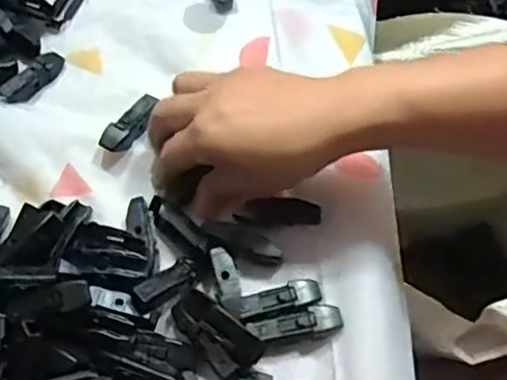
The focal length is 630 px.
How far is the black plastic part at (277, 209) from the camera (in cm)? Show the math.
Edges: (233, 214), (321, 214)
True size ≈ 5.4 cm
Size in the image = 321 - 233 = 88 px
Depth = focal length * true size / size in the image = 630 * 5.4 / 88 = 38.7 cm
